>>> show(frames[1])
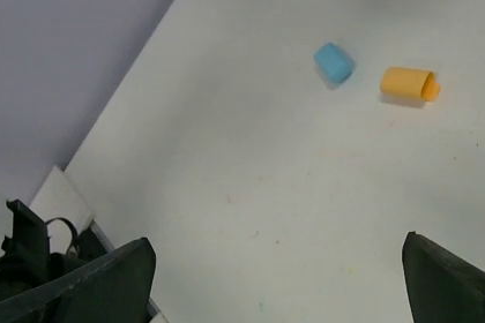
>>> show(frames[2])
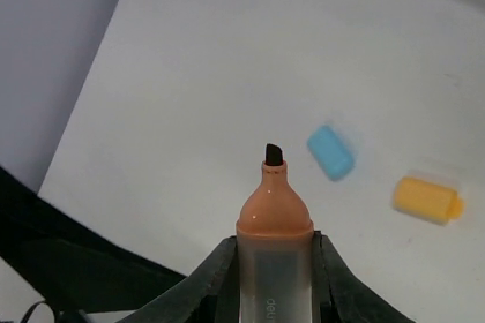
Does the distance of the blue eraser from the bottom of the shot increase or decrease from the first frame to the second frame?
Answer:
decrease
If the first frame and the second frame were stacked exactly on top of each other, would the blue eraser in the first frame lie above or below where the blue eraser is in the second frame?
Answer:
above
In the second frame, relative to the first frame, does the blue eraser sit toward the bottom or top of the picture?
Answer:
bottom
